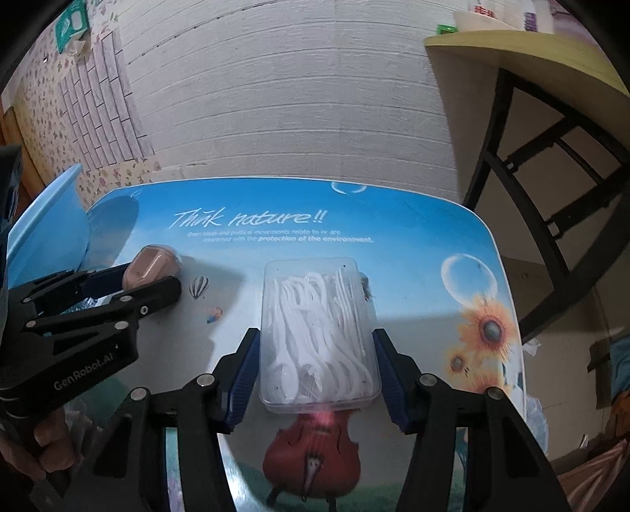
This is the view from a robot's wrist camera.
Query: Please determine how far apart the surface at (397, 139) and the surface at (117, 335) are. Tell me briefly.
Result: Estimated: 67.9 cm.
Query: Need depth of the surface at (322, 183) from the camera. Tell me briefly.
Result: The depth is 23.6 cm.
Query: Between the surface at (397, 139) and the surface at (450, 269), which is nearer the lens? Tell me briefly.
Result: the surface at (450, 269)
